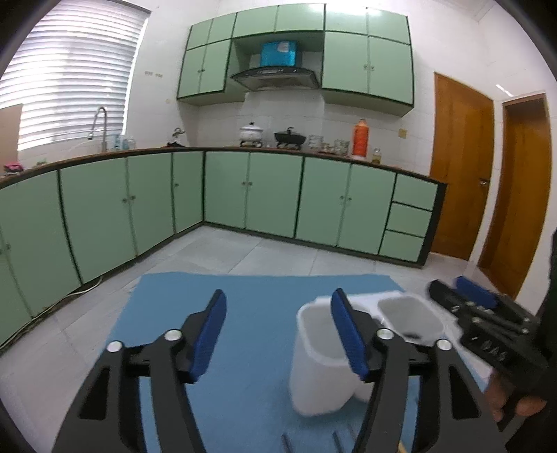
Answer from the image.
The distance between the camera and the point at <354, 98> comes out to 5 feet.
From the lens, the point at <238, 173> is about 6 feet away.
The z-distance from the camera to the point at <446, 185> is 4 feet.
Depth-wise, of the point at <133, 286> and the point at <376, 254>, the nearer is the point at <133, 286>.
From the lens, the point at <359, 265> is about 5 feet away.
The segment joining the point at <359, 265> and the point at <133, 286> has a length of 5 feet.
